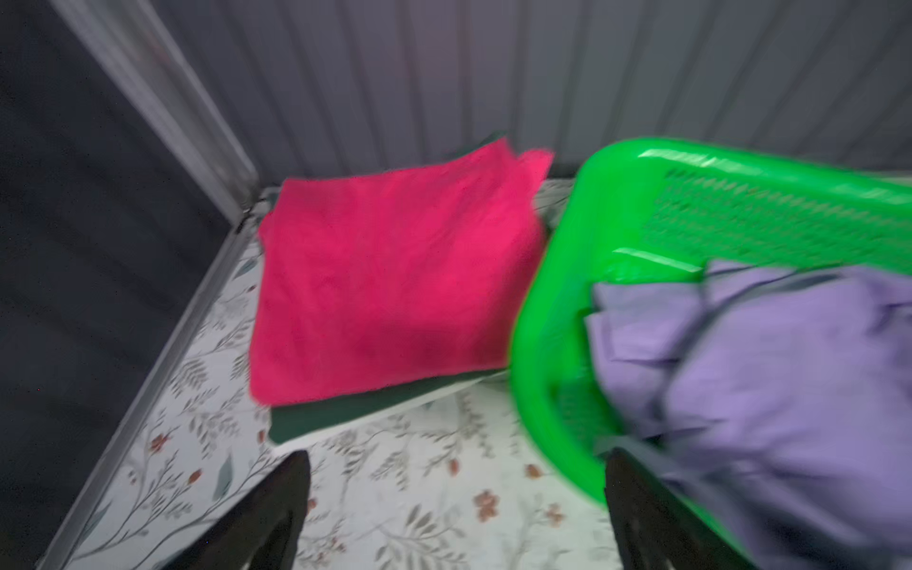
finger alignment to the bright green basket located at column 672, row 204	right by 0.196 metres and up by 0.020 metres
fingertips to the lavender cloth located at column 758, row 365	0.257 metres
the bright green basket ahead of fingertips along the approach axis	0.220 metres
